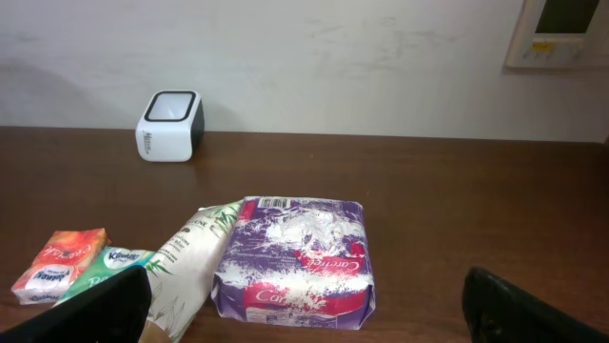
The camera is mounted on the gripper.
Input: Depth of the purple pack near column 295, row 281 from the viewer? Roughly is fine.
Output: Approx. 0.24 metres.
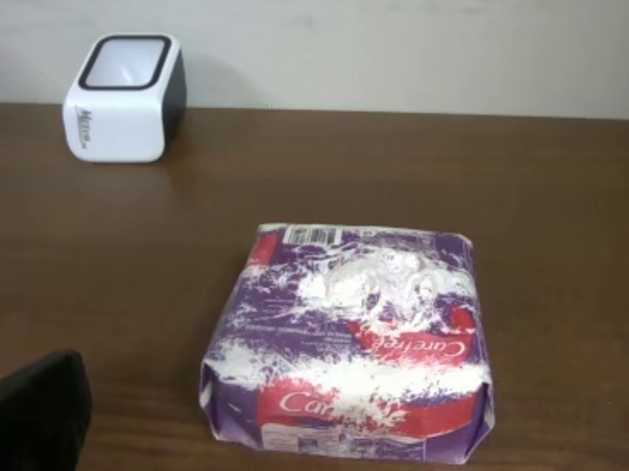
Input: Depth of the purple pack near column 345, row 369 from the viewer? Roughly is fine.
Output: Approx. 0.24 metres.
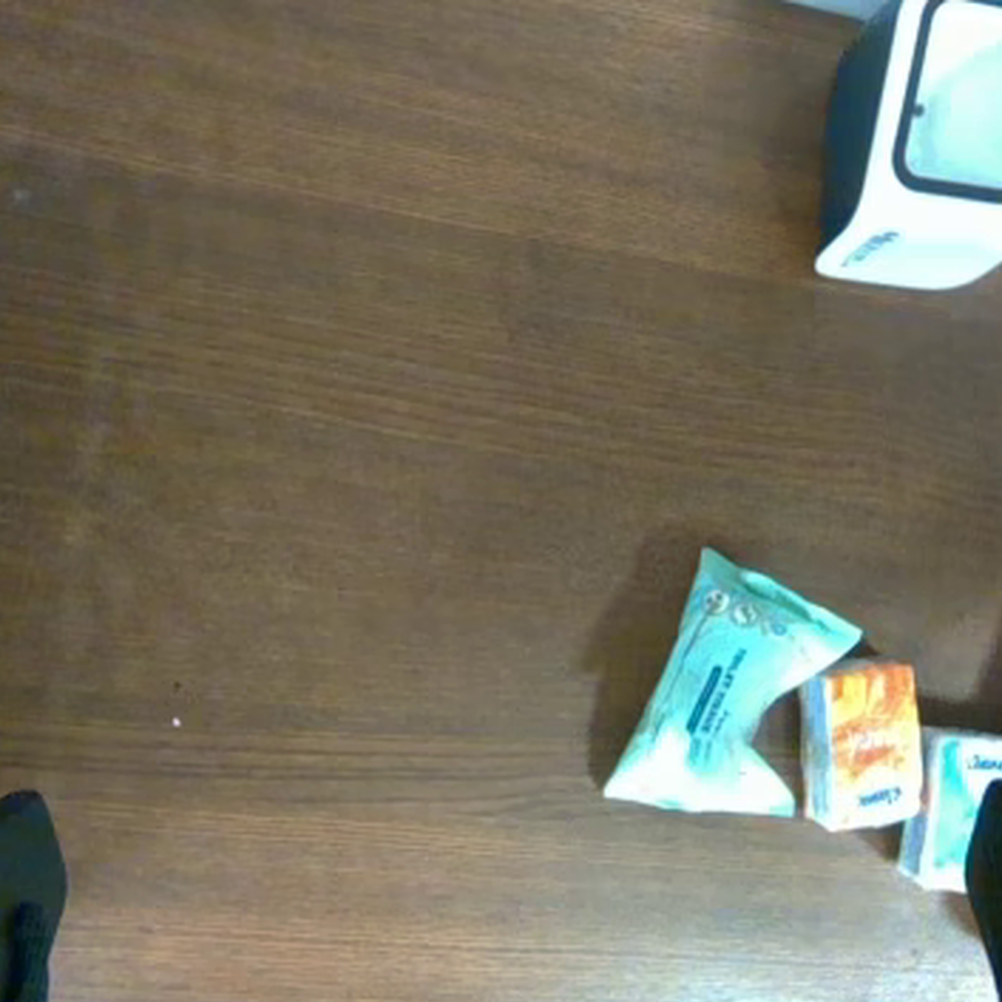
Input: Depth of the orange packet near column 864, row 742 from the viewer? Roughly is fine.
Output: Approx. 0.44 metres.
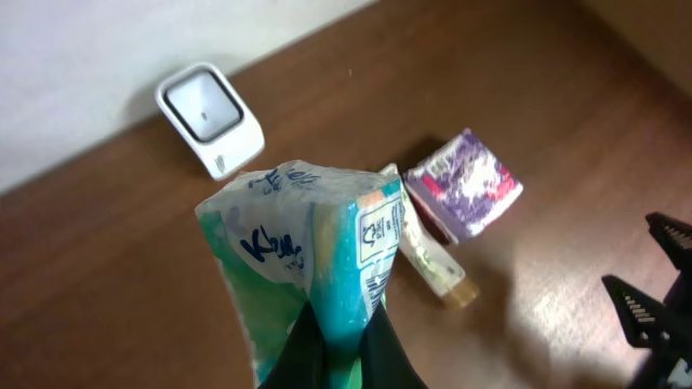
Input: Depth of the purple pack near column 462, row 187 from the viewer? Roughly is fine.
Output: Approx. 0.48 metres.
